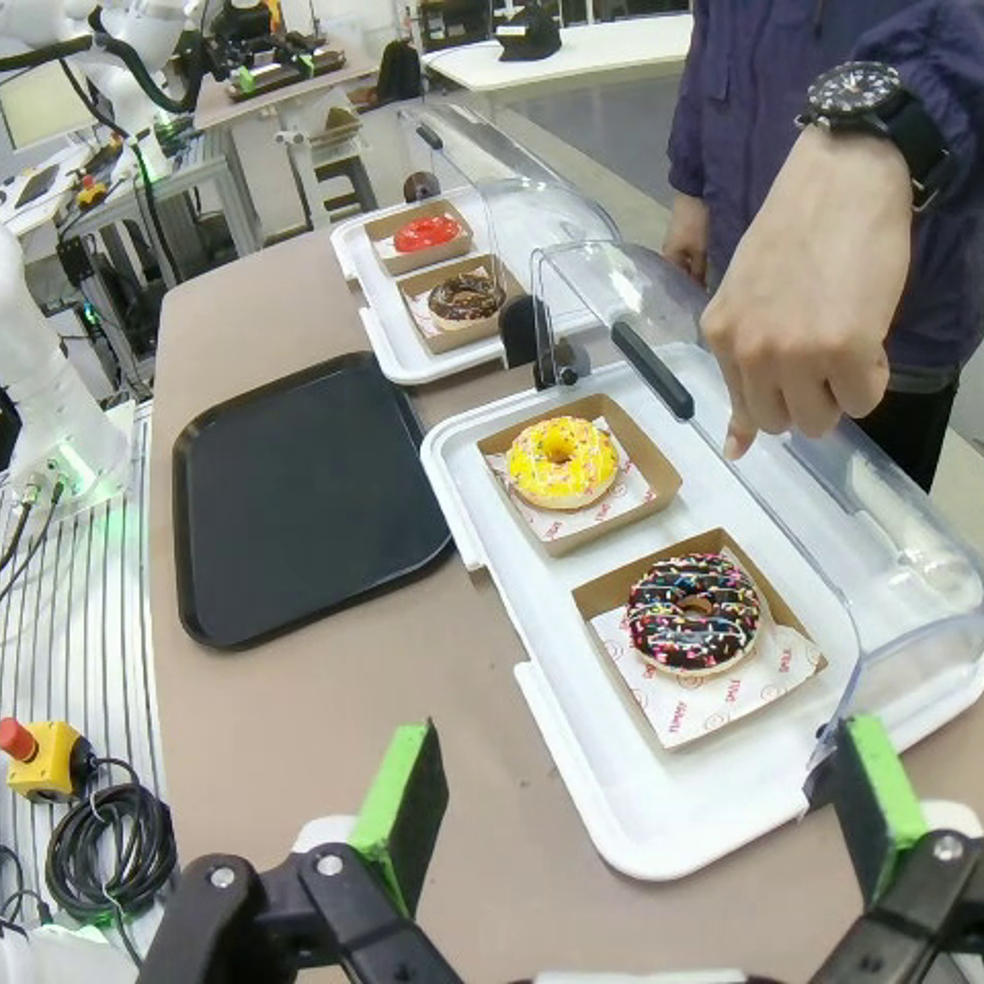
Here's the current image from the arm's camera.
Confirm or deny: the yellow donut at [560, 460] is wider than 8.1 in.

no

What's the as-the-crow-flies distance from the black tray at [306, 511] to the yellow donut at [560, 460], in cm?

Just about 25.7 cm.

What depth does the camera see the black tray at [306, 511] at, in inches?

The depth is 27.1 in.

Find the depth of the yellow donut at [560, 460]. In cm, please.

Approximately 64.7 cm.

